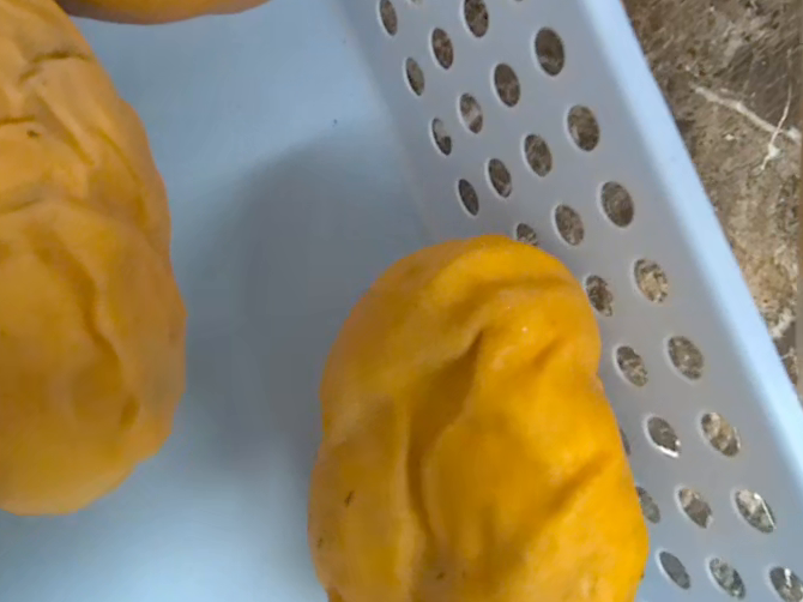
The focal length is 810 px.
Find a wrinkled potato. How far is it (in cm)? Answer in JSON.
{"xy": [474, 494], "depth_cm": 13.6}
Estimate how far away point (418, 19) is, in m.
0.18
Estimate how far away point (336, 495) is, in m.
0.15
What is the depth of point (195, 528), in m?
0.17
